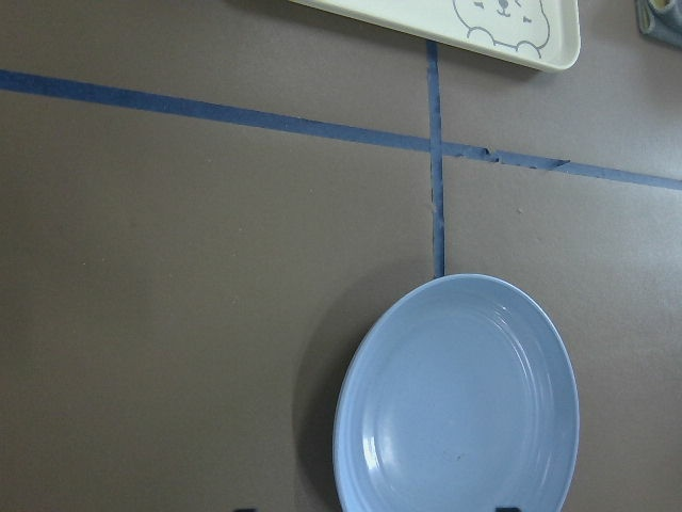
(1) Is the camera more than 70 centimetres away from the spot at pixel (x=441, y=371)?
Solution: No.
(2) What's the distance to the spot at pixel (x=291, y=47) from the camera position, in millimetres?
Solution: 307 millimetres.
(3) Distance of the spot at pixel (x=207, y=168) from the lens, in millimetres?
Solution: 278 millimetres.
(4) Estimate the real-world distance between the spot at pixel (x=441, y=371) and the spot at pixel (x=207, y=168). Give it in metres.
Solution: 0.198 metres.
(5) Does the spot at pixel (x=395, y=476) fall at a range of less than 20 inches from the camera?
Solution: Yes.
